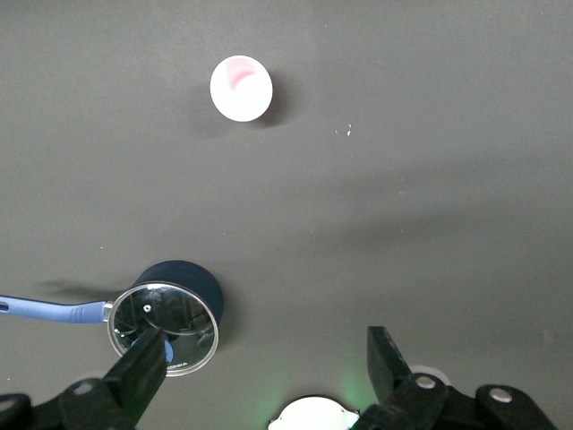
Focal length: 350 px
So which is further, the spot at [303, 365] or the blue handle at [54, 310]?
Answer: the spot at [303, 365]
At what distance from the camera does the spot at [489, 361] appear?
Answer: around 65.7 cm
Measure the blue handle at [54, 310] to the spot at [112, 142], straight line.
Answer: around 27.5 cm
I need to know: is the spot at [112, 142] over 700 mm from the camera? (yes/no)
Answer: no
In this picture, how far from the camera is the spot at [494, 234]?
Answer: around 57.0 cm
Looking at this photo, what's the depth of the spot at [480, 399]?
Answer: around 9.7 cm
